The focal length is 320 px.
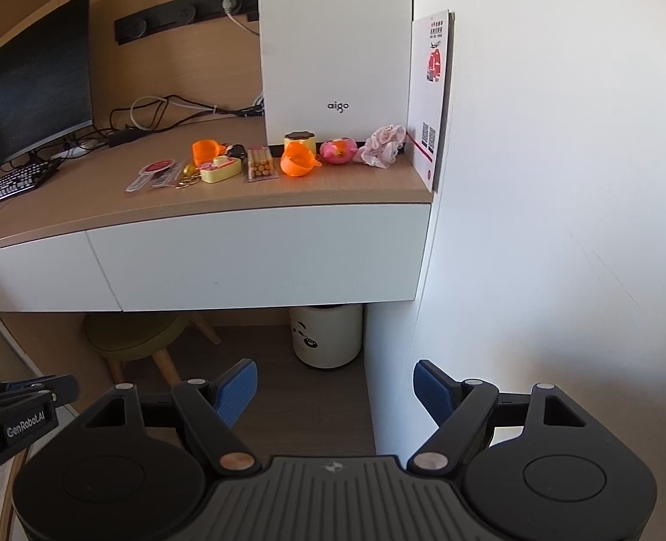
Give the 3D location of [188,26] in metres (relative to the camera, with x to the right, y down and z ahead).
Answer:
(-0.367, -0.645, 0.636)

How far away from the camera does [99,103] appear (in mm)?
705

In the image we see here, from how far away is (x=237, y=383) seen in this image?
10.6cm

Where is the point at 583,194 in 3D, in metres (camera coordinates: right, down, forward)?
(0.129, -0.042, 0.134)

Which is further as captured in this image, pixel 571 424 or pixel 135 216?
pixel 135 216

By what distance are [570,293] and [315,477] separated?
16.9 cm

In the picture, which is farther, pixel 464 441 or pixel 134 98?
pixel 134 98

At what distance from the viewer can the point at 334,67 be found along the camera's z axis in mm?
404

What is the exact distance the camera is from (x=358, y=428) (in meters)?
0.968

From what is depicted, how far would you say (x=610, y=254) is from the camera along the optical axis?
0.387ft

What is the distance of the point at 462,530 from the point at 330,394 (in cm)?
109.3

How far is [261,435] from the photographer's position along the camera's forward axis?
963 millimetres

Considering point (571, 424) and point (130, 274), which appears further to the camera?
point (130, 274)

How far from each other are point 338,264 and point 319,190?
0.332 feet

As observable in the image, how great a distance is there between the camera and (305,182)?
0.396 meters

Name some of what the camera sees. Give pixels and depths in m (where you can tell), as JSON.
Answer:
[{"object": "frilly scrunchie", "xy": [384, 146], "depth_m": 0.423}, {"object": "monitor", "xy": [31, 78]}, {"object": "flat red-and-white packet", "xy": [154, 175], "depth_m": 0.445}, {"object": "pink round toy", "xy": [339, 151], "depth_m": 0.422}, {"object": "dark lid", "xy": [299, 135], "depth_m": 0.432}, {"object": "white bin", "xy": [326, 335], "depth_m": 0.990}]

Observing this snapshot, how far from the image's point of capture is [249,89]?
0.769 m

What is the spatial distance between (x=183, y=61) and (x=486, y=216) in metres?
0.851
